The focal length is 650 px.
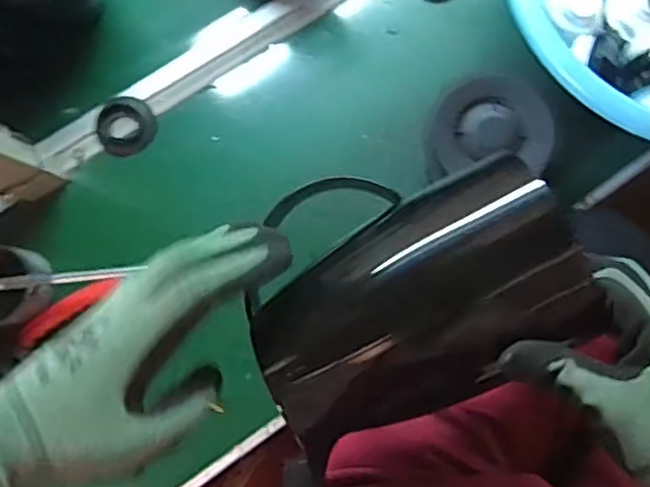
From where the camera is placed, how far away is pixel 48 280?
0.658 metres

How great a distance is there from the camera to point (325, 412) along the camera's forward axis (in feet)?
1.346

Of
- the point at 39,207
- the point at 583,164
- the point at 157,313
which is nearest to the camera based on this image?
the point at 157,313

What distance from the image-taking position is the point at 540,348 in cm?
34.1

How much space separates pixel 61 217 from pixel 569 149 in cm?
52.9

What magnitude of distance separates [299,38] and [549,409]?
46.1cm

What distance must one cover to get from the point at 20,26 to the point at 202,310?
1.614 ft

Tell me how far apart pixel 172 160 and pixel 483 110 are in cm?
33.2

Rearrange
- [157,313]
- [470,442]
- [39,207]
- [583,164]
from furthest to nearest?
[39,207], [583,164], [470,442], [157,313]

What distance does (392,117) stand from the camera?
0.687 metres

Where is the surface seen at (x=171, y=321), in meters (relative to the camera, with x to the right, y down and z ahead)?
(-0.074, 0.037, 0.350)

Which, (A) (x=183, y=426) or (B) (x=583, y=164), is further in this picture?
(B) (x=583, y=164)

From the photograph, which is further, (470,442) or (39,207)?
(39,207)

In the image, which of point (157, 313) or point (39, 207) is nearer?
point (157, 313)

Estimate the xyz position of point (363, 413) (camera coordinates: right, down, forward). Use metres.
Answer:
(0.027, 0.102, 0.412)

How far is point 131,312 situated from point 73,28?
1.594 feet

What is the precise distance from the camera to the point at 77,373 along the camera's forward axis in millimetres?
344

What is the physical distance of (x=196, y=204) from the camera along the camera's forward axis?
2.337ft

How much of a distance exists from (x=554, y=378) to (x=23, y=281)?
505mm

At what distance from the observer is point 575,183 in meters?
0.649

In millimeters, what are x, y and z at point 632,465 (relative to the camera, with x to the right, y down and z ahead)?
(164, 116, 336)

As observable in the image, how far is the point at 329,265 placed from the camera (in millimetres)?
397

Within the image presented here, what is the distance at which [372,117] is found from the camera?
69.0 centimetres
